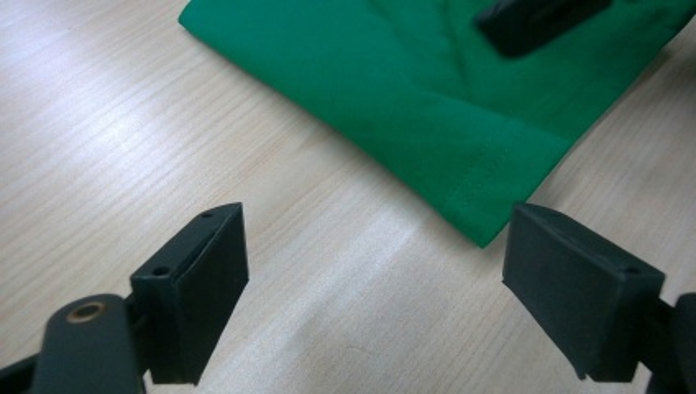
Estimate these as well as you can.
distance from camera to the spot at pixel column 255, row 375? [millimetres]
Roughly 126 mm.
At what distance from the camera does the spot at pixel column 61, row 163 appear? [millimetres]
Its depth is about 191 mm.
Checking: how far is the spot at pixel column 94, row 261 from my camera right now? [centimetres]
It's 15.8 cm away.
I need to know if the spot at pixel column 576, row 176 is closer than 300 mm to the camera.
yes
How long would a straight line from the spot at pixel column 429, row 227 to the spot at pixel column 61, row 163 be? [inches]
Around 7.7 in, point to point.
